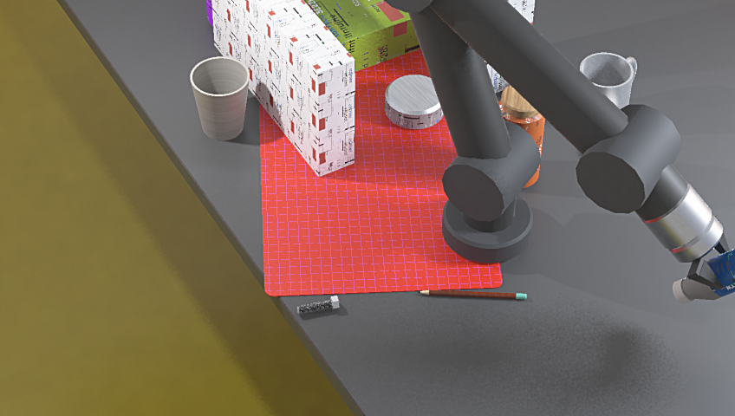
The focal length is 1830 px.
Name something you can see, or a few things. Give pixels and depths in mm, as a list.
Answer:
- can [413,102]: 2564 mm
- pen [474,294]: 2353 mm

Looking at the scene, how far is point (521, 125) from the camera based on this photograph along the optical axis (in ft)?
7.89

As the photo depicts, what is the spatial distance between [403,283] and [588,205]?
29.3 cm

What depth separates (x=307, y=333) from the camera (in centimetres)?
231.2

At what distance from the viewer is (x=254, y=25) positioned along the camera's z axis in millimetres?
2519

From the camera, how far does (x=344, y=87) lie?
7.929 ft

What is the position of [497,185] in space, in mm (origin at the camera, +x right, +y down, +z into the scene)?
(162, -28, 2293)

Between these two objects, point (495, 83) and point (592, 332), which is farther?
point (495, 83)

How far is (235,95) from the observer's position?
249.2 cm

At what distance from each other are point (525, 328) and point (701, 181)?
0.37m

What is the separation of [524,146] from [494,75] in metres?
0.29

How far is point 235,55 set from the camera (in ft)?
8.64

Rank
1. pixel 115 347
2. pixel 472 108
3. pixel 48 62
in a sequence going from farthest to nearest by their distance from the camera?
pixel 48 62
pixel 115 347
pixel 472 108

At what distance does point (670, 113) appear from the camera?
2609mm

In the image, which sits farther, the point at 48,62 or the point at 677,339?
the point at 48,62

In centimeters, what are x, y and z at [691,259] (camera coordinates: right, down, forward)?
(38.9, 6.2, 219.9)

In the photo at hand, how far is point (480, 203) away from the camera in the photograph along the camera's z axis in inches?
91.74

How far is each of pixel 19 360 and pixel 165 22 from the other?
33.03 inches
